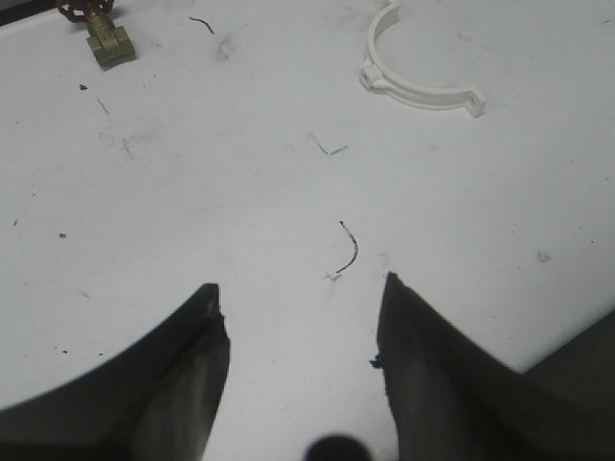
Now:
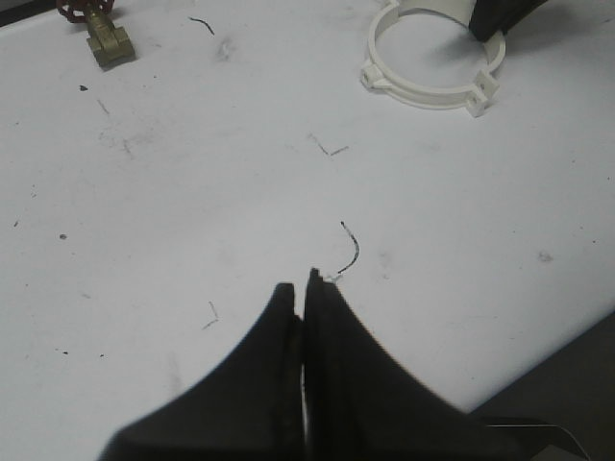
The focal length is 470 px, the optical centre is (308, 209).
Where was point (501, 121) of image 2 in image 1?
[500, 121]
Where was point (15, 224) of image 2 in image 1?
[15, 223]
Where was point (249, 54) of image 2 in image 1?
[249, 54]
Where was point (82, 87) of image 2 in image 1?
[82, 87]
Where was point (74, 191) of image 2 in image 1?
[73, 190]
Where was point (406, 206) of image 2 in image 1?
[405, 205]
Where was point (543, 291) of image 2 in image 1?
[541, 291]
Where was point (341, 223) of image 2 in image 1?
[340, 222]
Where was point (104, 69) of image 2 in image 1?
[104, 69]
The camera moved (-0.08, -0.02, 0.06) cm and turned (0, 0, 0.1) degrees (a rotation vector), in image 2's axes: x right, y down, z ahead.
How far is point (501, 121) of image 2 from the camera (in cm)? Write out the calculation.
Match in image 1: (500, 121)
Lens distortion: small
Without the rotation = (500, 121) rotated by (0, 0, -0.1) degrees = (500, 121)
Parallax in x = 500 - 501 = -1 px, too small to triangulate
Depth ≈ 40.5 cm
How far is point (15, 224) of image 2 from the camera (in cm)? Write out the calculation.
Match in image 1: (15, 223)
Lens distortion: small
Without the rotation = (15, 223) rotated by (0, 0, -0.1) degrees = (15, 224)
Parallax in x = 15 - 15 = 0 px, too small to triangulate
Depth ≈ 35.2 cm
